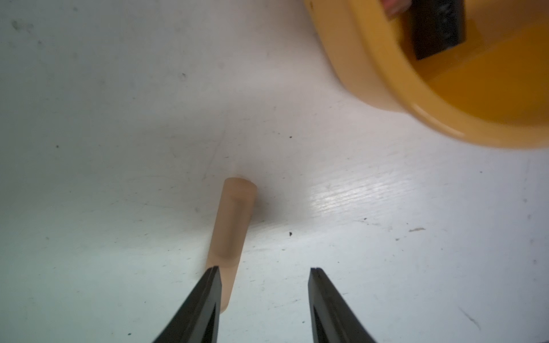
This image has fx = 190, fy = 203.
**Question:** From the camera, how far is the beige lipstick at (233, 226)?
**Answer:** 4.8 in

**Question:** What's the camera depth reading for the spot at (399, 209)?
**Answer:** 4.8 in

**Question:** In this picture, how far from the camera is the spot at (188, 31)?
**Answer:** 4.0 in

